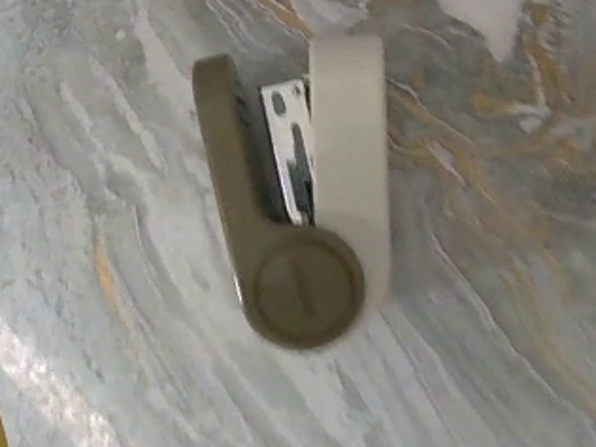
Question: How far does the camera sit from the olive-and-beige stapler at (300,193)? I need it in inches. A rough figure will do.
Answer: Roughly 6 in from the viewpoint.

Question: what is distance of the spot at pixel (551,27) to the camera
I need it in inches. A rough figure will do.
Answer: About 7 in.

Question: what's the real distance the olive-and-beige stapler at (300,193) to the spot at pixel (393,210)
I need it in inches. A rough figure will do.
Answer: That's roughly 1 in.

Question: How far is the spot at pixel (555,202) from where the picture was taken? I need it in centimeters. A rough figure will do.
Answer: Roughly 17 cm.

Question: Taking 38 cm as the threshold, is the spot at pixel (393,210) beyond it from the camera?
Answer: No

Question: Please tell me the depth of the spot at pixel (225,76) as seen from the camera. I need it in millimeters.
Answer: Maybe 154 mm.

